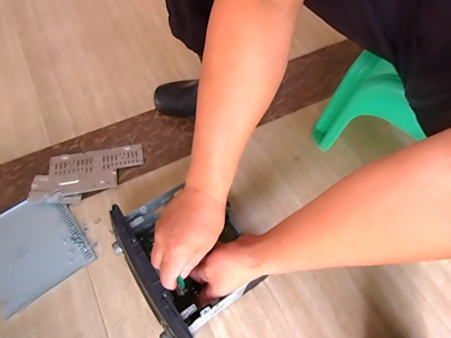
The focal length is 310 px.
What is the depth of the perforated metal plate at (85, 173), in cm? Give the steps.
Endpoints: (33, 179), (142, 164)
True span ≈ 21.5 cm
Span in pixels = √((142 - 33)² + (179 - 164)²) = 110 px
Distance = focal length · true span / span in pixels = 310 · 21.5 / 110 = 60.6 cm
